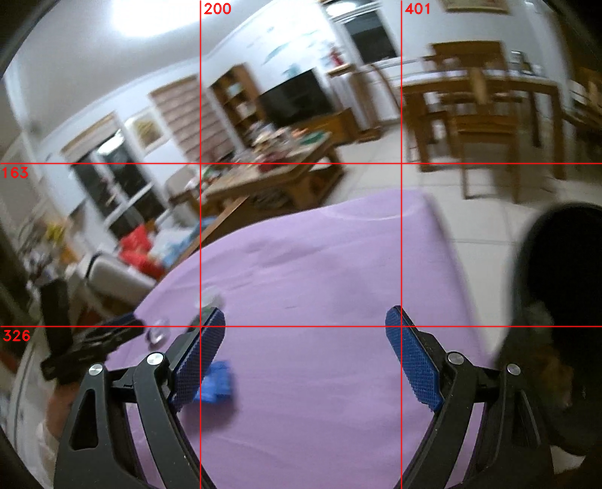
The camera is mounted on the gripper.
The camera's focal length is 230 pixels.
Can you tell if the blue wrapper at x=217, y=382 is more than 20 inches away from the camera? No
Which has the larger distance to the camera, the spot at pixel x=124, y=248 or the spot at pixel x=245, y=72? The spot at pixel x=245, y=72
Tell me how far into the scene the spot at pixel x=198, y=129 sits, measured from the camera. About 131.3 inches
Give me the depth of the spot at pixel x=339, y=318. About 8.1 inches
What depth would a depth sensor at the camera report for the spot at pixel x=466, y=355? About 4.9 inches
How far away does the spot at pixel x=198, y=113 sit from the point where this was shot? About 129.3 inches
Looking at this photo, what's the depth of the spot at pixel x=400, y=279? About 8.0 inches
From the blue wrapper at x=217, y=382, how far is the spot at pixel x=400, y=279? About 7.8 inches
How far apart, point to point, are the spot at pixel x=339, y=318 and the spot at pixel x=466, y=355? About 4.6 inches
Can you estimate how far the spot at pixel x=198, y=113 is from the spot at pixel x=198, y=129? About 13.2 inches
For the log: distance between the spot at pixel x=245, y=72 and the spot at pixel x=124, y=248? About 130.8 inches
